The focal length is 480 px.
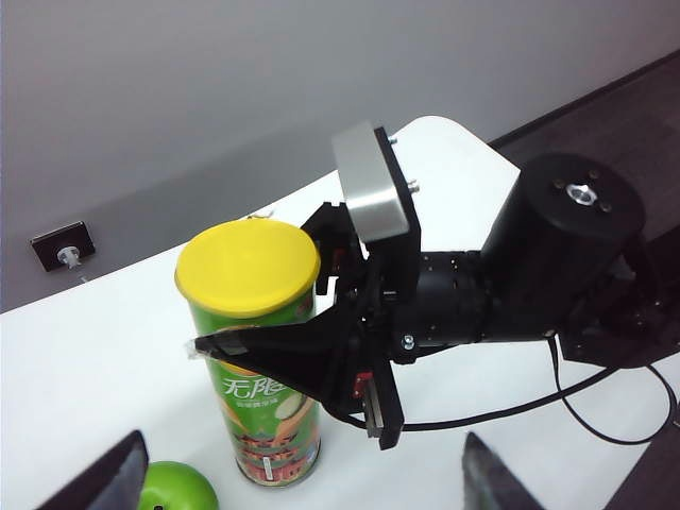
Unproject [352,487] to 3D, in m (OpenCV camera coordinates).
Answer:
(0.002, 0.182, 0.382)

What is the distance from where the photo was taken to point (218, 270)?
236 mm

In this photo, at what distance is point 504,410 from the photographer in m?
0.403

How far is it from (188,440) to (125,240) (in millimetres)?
627

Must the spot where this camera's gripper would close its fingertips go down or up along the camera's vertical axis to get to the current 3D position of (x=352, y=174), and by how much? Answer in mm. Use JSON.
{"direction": "up", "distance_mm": 75}

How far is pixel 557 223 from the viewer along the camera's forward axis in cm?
21.4

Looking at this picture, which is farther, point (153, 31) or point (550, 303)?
point (153, 31)

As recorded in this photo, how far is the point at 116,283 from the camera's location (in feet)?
1.533

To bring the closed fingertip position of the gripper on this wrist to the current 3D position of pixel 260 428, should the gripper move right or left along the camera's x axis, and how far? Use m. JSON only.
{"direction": "left", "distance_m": 0.045}

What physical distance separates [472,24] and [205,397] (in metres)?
1.065

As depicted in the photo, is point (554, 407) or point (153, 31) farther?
point (153, 31)

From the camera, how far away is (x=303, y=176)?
1.117m

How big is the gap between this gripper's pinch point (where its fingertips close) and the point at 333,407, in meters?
0.146

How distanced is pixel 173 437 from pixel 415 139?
0.478m

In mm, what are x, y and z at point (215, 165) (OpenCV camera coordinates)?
(-257, -175, 927)

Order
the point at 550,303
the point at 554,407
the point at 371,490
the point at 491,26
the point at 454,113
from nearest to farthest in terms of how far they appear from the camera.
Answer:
the point at 550,303
the point at 371,490
the point at 554,407
the point at 491,26
the point at 454,113

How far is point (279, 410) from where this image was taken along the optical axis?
0.287m

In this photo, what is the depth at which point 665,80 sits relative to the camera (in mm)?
2203

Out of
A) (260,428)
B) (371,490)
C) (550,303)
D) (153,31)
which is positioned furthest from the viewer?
(153,31)

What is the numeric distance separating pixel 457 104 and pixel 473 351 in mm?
1023

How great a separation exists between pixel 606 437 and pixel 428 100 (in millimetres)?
981

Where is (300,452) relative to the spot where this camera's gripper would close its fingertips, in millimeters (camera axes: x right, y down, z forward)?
(-25, 100, 246)

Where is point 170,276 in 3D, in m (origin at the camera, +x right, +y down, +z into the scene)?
(-0.177, 0.020, 0.480)

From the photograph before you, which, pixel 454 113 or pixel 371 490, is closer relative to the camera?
pixel 371 490

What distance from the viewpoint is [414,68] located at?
1.113m

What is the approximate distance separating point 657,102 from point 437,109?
1.364m

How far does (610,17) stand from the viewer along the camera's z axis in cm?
156.2
